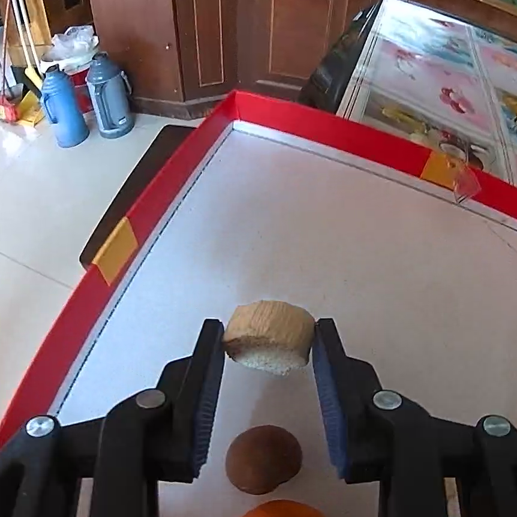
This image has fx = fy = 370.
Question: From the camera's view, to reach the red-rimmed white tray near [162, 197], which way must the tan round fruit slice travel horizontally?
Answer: left

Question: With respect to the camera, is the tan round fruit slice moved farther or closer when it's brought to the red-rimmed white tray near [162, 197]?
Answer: farther

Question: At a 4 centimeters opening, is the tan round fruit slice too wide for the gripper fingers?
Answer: No.

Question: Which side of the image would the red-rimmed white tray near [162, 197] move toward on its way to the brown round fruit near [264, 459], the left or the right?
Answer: right

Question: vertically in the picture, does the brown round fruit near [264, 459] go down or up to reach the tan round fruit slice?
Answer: up

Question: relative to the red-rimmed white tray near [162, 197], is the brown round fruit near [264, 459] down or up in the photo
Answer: down

